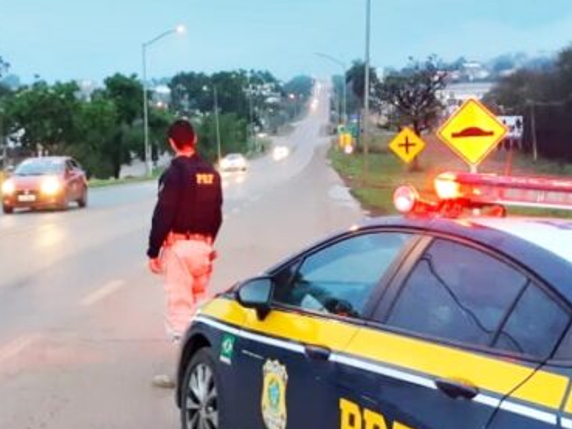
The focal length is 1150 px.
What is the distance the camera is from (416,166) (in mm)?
66084

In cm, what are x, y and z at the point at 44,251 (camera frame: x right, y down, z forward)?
(-401, 63, 1941)

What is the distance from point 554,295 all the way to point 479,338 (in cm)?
34

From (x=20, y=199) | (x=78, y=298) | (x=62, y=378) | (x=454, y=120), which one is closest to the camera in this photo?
(x=62, y=378)

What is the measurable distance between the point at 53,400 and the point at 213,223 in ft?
5.59

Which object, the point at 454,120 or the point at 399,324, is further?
the point at 454,120

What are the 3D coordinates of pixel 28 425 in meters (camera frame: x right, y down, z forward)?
(-1.60, 1.31, 7.21)

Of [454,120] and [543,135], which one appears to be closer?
[454,120]

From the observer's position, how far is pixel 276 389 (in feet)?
16.3

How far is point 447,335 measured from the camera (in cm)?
389

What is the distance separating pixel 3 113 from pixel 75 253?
53576 millimetres

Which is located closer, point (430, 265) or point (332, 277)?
point (430, 265)

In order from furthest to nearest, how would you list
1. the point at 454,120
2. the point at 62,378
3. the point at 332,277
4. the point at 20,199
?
the point at 20,199 → the point at 454,120 → the point at 62,378 → the point at 332,277

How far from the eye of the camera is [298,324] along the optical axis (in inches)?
196

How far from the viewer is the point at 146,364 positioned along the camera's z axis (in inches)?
366

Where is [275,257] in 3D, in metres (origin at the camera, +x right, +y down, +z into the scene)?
(-0.16, 0.67, 17.62)

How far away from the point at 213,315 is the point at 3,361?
3.92m

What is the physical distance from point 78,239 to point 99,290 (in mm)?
8108

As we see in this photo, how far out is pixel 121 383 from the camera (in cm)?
854

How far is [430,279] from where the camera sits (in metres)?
4.21

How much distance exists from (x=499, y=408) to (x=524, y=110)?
235 feet

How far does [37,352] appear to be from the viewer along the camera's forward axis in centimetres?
982

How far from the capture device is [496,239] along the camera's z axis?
3.96 meters
